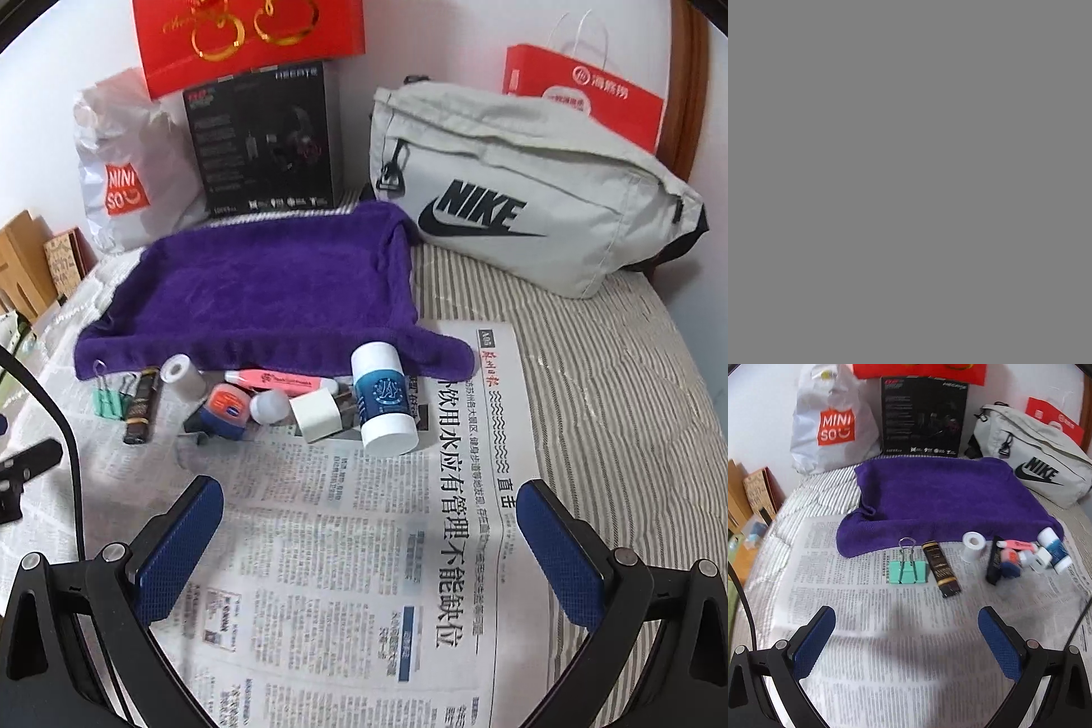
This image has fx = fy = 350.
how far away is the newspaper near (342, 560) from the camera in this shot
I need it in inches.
approximately 7.0 in

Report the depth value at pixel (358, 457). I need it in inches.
approximately 9.0 in

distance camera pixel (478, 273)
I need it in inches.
approximately 14.3 in

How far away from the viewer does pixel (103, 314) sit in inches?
approximately 12.0 in

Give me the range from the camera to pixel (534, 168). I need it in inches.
approximately 10.9 in

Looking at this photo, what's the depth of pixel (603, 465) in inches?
approximately 8.2 in

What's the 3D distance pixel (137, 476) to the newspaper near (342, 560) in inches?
approximately 6.8 in

